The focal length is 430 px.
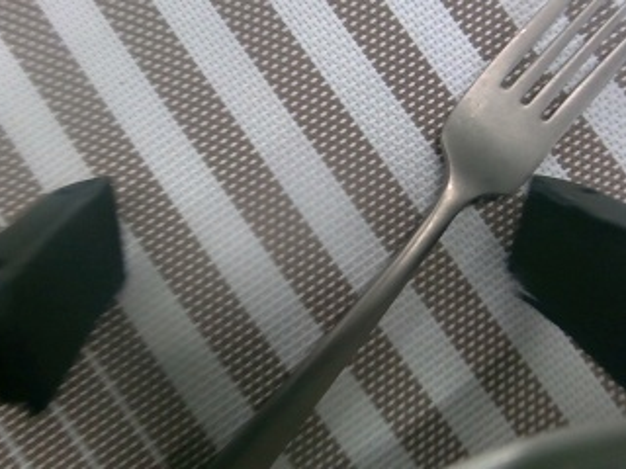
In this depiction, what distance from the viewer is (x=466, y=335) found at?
97 mm

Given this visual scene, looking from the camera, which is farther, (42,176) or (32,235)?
(42,176)

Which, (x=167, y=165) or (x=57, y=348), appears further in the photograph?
(x=167, y=165)

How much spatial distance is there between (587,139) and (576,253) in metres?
0.042

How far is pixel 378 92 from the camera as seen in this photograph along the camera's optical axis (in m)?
0.098

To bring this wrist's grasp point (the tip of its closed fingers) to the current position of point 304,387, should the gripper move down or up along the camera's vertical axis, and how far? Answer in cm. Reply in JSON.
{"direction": "down", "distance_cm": 3.8}

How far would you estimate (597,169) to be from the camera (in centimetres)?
10.1

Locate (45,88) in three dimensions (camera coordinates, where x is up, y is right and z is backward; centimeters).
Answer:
(3.3, -6.1, -9.3)

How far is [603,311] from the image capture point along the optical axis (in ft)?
0.231

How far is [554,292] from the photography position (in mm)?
78

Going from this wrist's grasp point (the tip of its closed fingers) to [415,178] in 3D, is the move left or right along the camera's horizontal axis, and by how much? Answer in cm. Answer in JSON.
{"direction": "right", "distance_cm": 2.5}

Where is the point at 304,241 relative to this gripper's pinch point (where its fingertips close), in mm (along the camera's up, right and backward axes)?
(-6, -1, 12)

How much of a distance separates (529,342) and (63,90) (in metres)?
0.120

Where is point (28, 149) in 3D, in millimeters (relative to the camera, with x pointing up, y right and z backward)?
(19, -64, -92)

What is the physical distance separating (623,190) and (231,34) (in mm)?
97

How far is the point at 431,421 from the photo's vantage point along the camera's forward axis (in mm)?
96

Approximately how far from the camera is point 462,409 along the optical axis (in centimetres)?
9.6

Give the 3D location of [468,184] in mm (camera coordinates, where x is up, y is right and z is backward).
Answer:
(11, 34, -97)

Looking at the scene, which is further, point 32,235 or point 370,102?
point 370,102

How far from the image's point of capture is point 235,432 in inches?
3.63

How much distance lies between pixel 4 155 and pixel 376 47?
88 mm

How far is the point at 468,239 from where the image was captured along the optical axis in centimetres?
9.8

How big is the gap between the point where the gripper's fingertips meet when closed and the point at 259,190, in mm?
17

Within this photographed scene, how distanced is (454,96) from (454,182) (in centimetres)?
2.0

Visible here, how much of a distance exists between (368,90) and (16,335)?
0.083m
